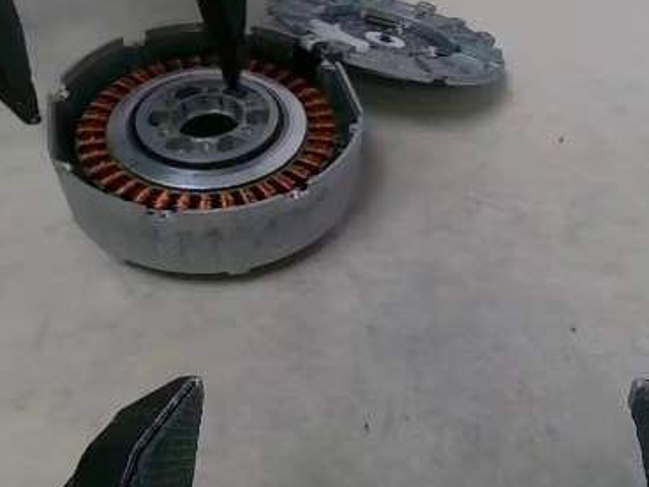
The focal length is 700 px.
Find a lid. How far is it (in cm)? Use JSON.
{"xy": [387, 36], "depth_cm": 24.7}
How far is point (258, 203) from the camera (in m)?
0.17
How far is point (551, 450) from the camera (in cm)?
16.2
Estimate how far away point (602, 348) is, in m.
0.18
